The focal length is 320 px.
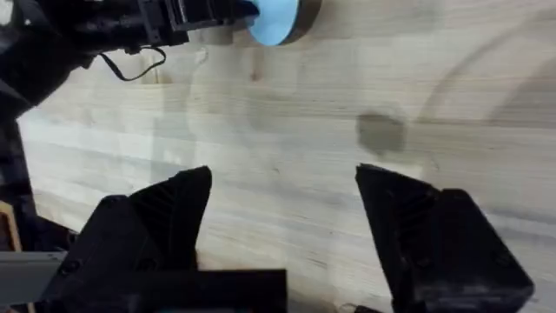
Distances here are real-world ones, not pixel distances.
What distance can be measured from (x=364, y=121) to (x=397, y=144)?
4.5 cm

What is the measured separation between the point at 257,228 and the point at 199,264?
0.170 meters

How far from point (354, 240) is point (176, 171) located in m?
0.323

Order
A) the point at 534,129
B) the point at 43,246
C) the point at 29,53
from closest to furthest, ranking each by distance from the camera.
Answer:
the point at 534,129 < the point at 29,53 < the point at 43,246

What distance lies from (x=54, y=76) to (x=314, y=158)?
0.317 m

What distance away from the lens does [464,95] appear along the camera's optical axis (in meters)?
0.309

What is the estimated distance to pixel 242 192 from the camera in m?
0.485

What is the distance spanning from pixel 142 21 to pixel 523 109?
399 mm

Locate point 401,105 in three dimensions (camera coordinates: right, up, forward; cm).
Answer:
(12.8, 5.0, 34.0)

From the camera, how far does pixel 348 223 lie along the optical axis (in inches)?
15.85

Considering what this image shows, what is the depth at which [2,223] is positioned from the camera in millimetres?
1254

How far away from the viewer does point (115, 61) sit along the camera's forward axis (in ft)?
1.906

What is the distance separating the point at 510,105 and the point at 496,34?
0.216ft

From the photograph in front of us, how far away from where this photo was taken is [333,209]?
410 mm

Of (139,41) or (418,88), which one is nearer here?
(418,88)

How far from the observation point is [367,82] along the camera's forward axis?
35.4cm

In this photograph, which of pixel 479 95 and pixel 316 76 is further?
pixel 316 76

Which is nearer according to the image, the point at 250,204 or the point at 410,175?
the point at 410,175

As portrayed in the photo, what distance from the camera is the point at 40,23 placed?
1.116ft

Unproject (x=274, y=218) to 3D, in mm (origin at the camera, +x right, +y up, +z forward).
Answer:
(-10, -97, 463)

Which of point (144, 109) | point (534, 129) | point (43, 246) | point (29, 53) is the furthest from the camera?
point (43, 246)

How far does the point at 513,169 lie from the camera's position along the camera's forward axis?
0.301 m

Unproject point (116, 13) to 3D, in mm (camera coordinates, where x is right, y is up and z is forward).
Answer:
(-186, 157, 358)
